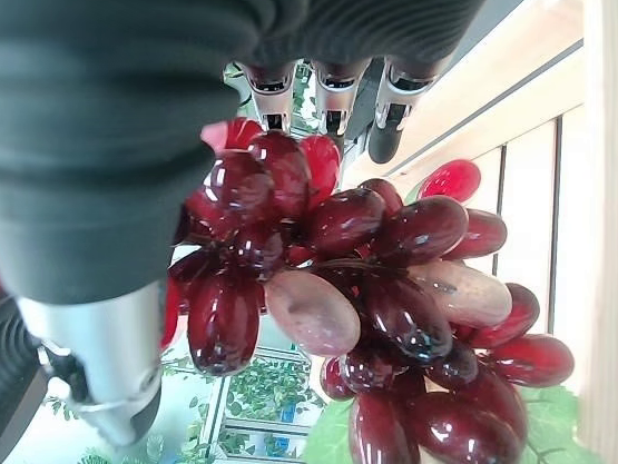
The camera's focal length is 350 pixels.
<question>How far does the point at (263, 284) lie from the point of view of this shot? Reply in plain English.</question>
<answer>Depth: 0.102 metres.</answer>
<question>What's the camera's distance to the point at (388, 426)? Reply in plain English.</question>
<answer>It's about 0.106 metres away.</answer>
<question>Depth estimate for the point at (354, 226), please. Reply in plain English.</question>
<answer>Roughly 0.106 metres.</answer>
